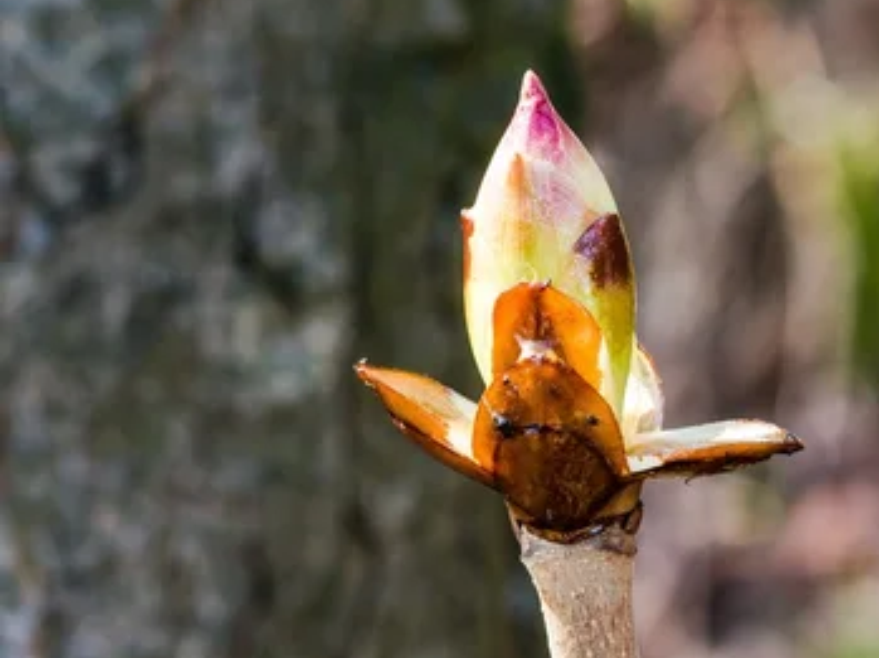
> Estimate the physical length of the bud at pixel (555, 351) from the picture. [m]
0.026
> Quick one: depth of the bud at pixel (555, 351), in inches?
6.2
